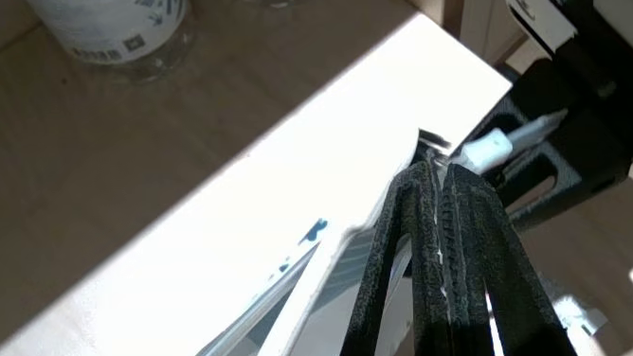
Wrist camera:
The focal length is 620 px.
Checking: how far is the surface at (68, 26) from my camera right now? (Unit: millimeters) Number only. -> 303
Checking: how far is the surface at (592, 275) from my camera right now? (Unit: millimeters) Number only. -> 271
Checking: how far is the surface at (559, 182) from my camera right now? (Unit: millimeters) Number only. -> 150
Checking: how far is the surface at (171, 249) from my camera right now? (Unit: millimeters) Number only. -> 303
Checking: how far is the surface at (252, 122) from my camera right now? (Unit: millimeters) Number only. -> 328
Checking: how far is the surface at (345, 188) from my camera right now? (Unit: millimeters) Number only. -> 306
